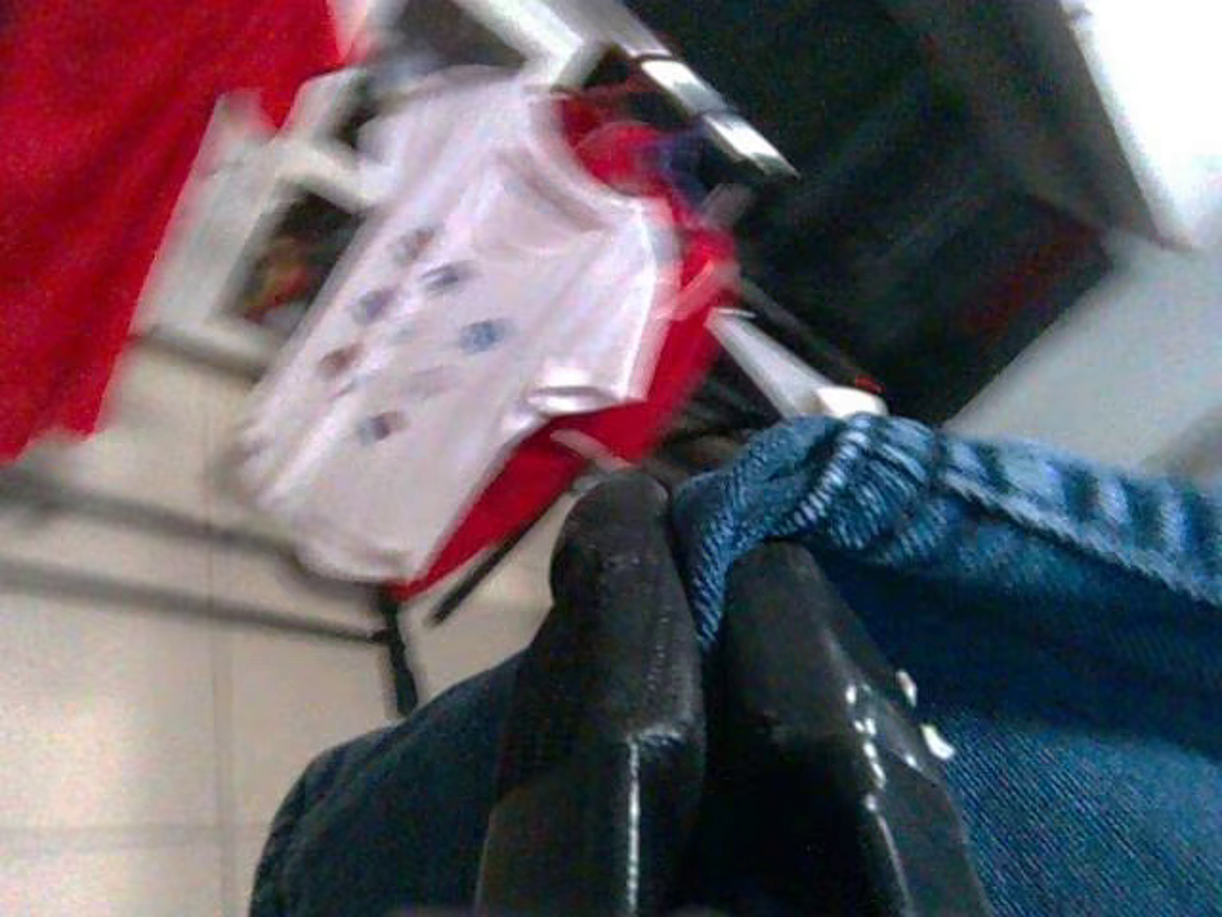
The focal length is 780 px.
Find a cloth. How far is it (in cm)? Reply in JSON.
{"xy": [489, 310], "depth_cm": 86.6}
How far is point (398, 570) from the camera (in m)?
0.972
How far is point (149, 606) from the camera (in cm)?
90.5
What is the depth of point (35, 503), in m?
0.906
